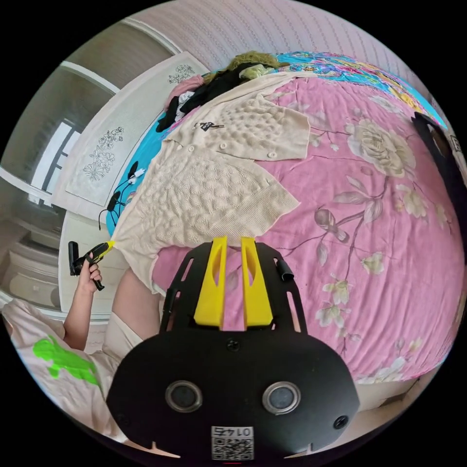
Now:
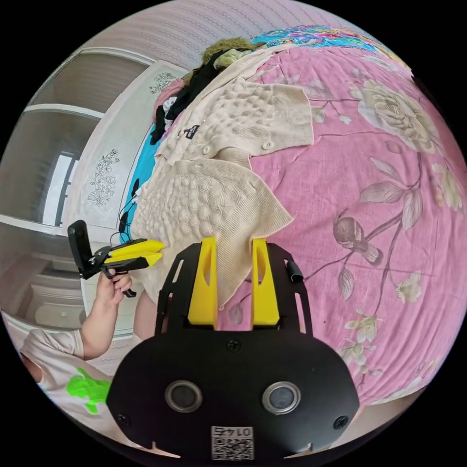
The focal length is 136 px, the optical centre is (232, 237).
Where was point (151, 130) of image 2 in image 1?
[159, 117]
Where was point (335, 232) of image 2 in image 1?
[315, 217]
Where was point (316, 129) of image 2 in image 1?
[311, 150]
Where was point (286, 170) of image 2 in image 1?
[284, 175]
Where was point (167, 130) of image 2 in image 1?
[178, 121]
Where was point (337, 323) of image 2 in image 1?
[316, 285]
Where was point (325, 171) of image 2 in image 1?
[312, 180]
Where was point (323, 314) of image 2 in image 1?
[305, 278]
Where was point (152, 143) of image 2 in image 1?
[157, 130]
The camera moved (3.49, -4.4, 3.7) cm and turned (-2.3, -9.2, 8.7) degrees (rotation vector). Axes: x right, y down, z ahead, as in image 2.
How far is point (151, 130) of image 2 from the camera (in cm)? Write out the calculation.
In image 1: (159, 117)
Lens distortion: too large to triangulate
Depth by eye: about 69.9 cm
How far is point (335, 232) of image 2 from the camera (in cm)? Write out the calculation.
In image 1: (315, 217)
Lens distortion: too large to triangulate
Depth by eye: about 9.9 cm
